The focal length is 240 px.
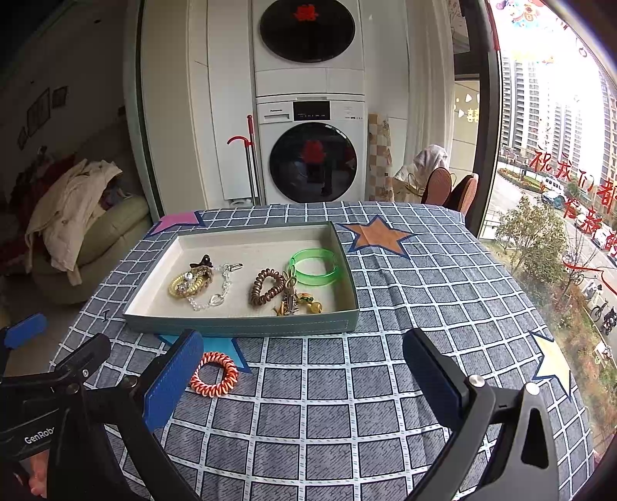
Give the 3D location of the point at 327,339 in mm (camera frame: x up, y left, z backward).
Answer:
(-83, -28, -248)

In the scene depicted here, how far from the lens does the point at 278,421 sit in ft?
0.568

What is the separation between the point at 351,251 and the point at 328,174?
1014 millimetres

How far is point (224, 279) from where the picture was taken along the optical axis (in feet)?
1.087

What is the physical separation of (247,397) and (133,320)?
0.573ft

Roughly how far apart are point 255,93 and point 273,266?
3.748 ft

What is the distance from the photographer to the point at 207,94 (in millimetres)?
986

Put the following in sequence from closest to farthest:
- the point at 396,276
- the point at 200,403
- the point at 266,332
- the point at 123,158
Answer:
the point at 200,403, the point at 266,332, the point at 396,276, the point at 123,158

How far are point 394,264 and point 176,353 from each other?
333mm

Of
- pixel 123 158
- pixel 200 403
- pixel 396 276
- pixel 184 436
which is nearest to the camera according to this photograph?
pixel 184 436

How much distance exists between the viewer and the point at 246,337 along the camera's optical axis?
0.832ft

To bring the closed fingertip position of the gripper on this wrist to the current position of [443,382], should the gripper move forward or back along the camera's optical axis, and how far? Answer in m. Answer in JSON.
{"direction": "back", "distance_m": 0.065}

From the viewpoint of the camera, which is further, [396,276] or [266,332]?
[396,276]

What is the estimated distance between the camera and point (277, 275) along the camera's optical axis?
0.317 meters

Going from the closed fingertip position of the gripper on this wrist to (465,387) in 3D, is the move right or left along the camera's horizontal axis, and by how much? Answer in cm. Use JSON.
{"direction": "right", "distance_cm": 5.4}

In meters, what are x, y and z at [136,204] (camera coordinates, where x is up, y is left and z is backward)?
(0.301, 0.848, -0.972)

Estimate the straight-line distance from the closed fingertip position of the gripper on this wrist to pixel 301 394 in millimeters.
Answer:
108

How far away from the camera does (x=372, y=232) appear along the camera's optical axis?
435 millimetres

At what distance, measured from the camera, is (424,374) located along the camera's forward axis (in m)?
0.078

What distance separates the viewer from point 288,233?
16.08 inches

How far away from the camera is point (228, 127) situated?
3.704 feet

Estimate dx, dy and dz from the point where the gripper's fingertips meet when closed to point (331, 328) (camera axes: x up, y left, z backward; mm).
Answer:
(-33, -31, -117)

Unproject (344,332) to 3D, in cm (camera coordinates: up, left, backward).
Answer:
(-7.7, -4.8, -25.3)

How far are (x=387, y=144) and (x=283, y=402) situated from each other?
1.443 metres

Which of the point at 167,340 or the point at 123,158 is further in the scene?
the point at 123,158

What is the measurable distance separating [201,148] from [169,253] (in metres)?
0.855

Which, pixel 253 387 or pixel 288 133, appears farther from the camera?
pixel 288 133
